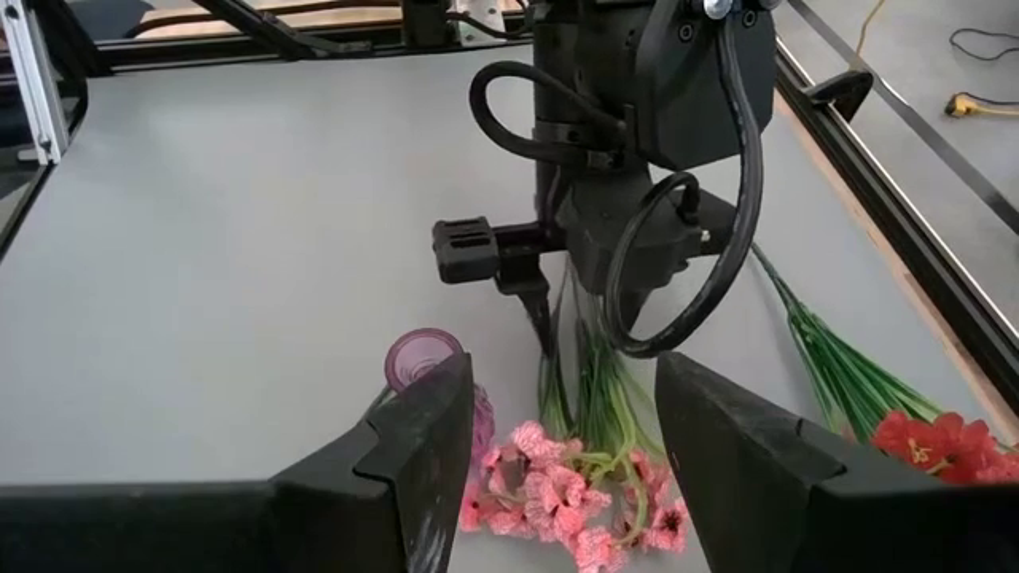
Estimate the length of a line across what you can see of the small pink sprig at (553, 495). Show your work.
Real span: about 11.8 cm
Edges: (479, 475), (685, 531)
Apparent span = sqrt((685 - 479)^2 + (531 - 475)^2) = 213 px
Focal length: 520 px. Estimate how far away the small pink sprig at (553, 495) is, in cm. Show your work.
Depth = focal length * real span / apparent span = 520 * 11.8 / 213 = 28.8 cm
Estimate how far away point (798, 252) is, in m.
0.420
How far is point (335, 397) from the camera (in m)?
0.348
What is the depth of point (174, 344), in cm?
37.1
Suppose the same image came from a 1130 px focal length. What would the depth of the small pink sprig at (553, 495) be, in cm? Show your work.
Depth = focal length * real span / apparent span = 1130 * 11.8 / 213 = 62.6 cm
